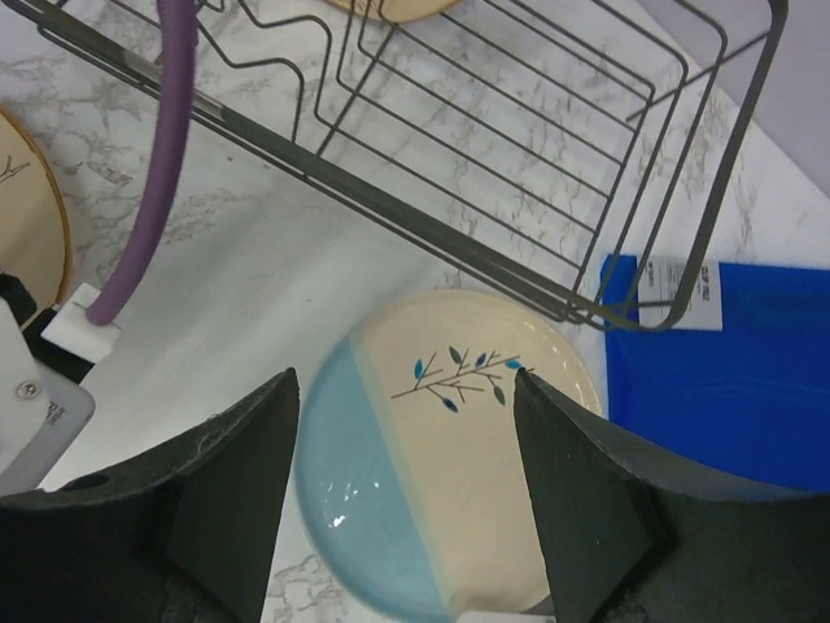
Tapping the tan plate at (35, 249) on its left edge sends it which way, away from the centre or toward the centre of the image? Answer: toward the centre
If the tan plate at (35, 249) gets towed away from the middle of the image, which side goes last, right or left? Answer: right
